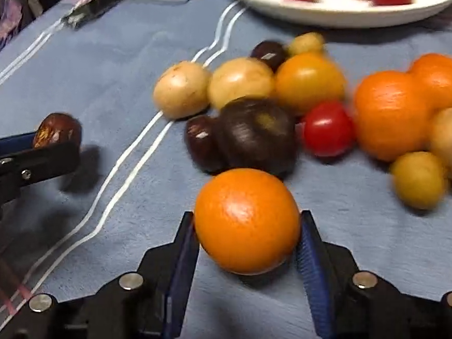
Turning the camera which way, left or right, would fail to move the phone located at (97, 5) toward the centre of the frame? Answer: right
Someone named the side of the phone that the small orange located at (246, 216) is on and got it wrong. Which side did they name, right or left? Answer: left
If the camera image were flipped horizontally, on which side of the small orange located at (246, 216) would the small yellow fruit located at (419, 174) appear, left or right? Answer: left
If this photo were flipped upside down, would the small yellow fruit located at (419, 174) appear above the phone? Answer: yes
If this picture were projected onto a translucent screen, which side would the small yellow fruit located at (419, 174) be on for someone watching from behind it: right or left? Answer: left
